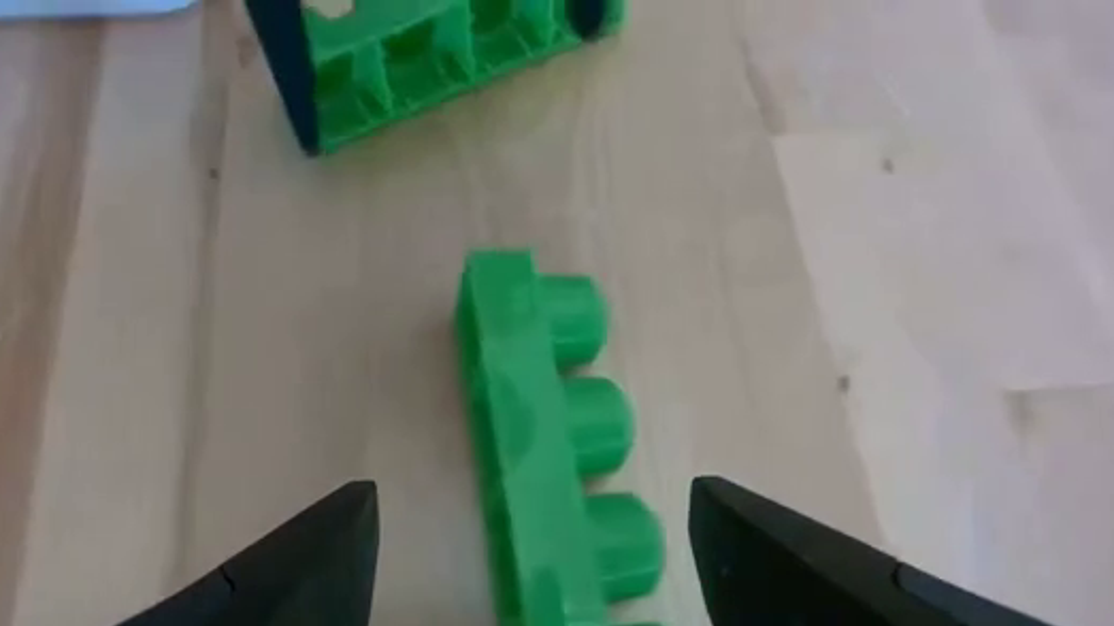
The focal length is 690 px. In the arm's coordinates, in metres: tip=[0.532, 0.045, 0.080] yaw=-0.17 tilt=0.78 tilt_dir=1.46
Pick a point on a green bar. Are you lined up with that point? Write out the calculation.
Green bar: at (559, 531)
Going straight down, the gripper lands at: (525, 552)
Offset right in the image ≈ 0.007 m
Offset up in the image ≈ 0.004 m
Image right, in the arm's axes = (cos(yaw), sin(yaw)) = (cos(-0.17), sin(-0.17)) = (0.986, -0.169)
Image up, in the arm's axes = (-sin(yaw), cos(yaw)) = (0.169, 0.986)
Move = offset right × image right + offset up × image up = 0.007 × (0.986, -0.169) + 0.004 × (0.169, 0.986) = (0.008, 0.003) m
Goal = tip + move = (0.532, 0.045) + (0.008, 0.003) = (0.540, 0.048) m
Distance to move = √(0.008² + 0.003²) = 0.009 m
Lined up (within 0.02 m)? 0.009 < 0.02, so yes
